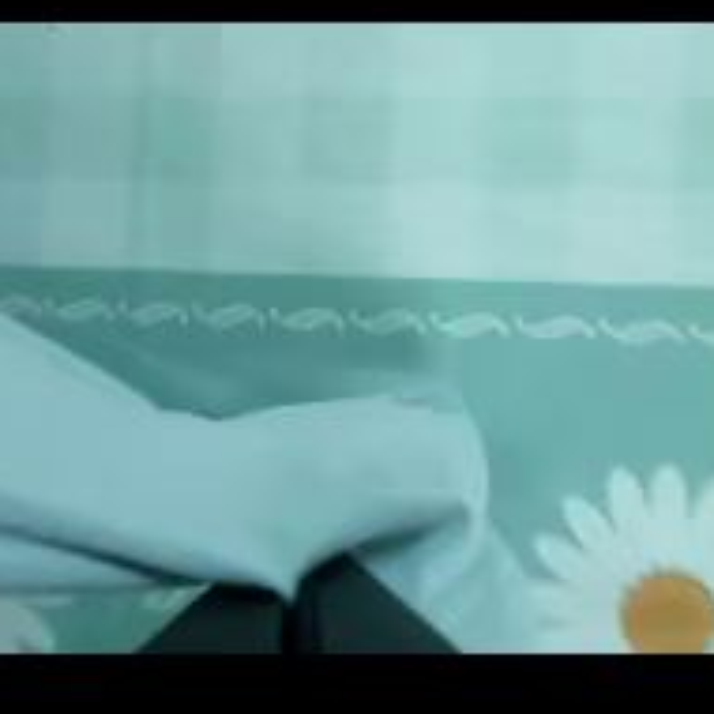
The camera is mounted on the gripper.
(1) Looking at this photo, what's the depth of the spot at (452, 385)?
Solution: 0.389 m
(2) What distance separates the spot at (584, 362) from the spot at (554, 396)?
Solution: 0.020 m
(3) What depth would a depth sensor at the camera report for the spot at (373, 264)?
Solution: 0.396 m
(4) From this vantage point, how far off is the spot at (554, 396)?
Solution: 0.384 m
